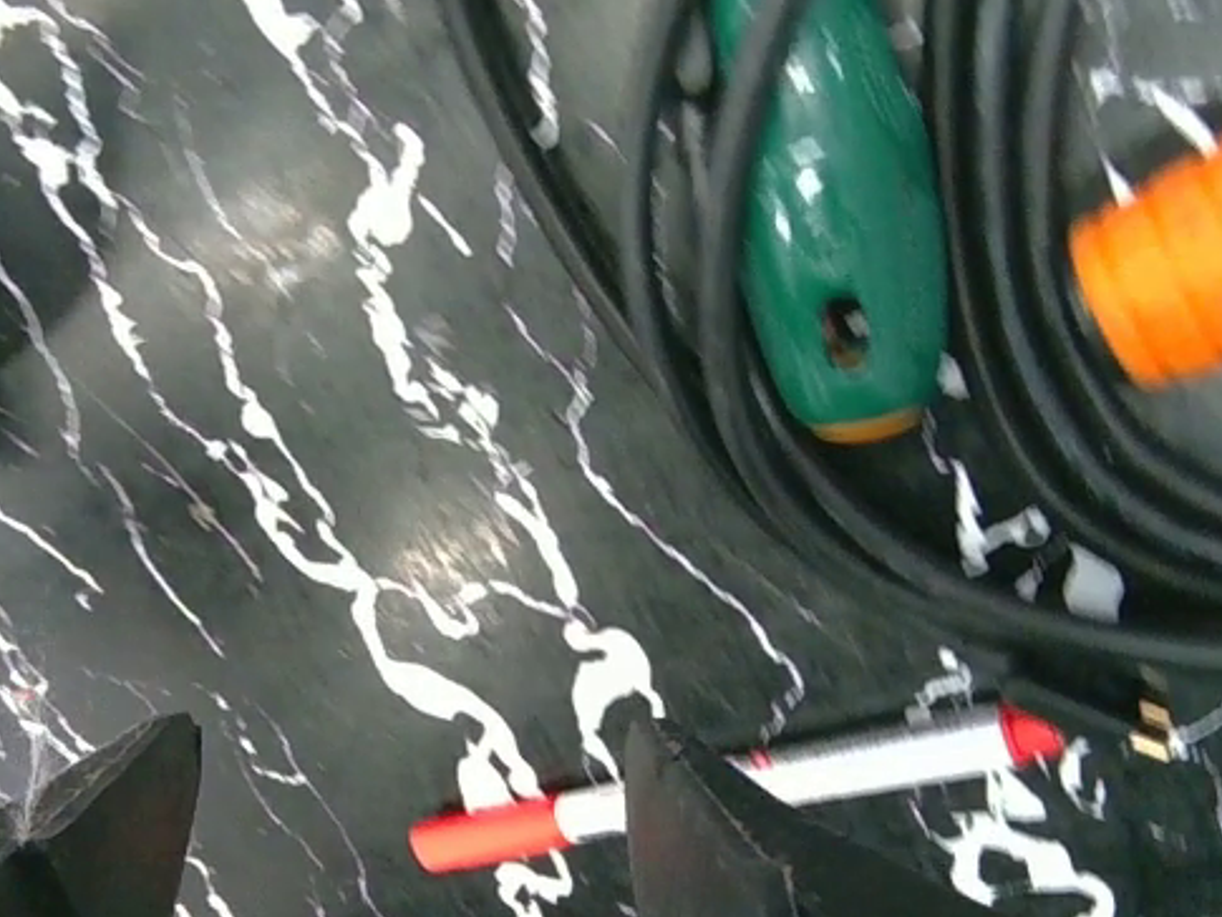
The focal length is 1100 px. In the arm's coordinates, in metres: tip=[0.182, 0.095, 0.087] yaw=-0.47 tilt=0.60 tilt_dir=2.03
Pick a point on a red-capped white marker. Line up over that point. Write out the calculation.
Red-capped white marker: pixel (988, 739)
Where the gripper would land: (607, 521)
Error right in the image ≈ 0.074 m
Error up in the image ≈ -0.025 m
Image right, in the arm's axes = (cos(yaw), sin(yaw)) = (cos(-0.47), sin(-0.47)) = (0.892, -0.453)
Image up, in the arm's axes = (-sin(yaw), cos(yaw)) = (0.453, 0.892)
Move = error right × image right + error up × image up = 0.074 × (0.892, -0.453) + (-0.025) × (0.453, 0.892) = (0.055, -0.056) m
Target = tip + move = (0.182, 0.095) + (0.055, -0.056) = (0.237, 0.039) m
Length of the move = √(0.055² + (-0.056)²) = 0.078 m
Lined up to begin with (within 0.02 m)? 0.078 ≥ 0.02, so no
